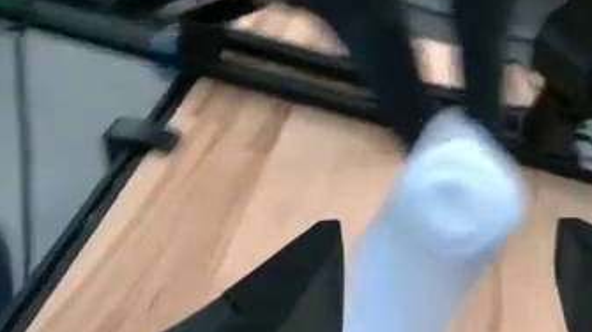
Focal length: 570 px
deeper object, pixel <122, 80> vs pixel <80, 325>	Pixel <122, 80>
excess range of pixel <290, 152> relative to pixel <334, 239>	43.7 cm
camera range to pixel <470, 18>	14.1 cm
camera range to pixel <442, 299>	13.3 cm
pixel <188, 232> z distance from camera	46.0 cm
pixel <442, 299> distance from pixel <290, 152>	40.3 cm
